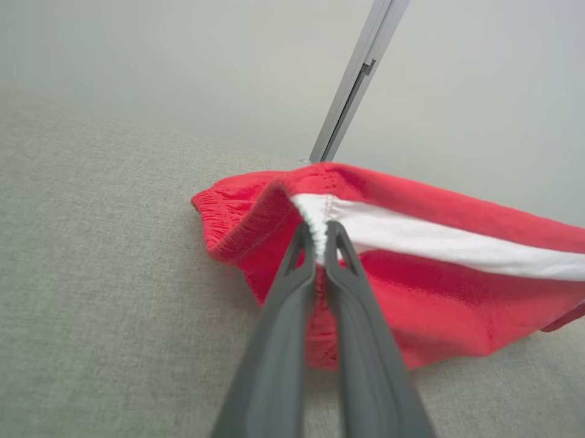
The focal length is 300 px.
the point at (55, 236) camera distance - 19.7 centimetres
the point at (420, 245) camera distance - 11.8 centimetres
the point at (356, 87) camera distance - 65.0 centimetres
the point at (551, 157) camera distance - 77.6 centimetres
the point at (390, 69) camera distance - 62.4 centimetres
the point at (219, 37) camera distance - 56.1 centimetres
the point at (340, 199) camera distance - 10.6 centimetres
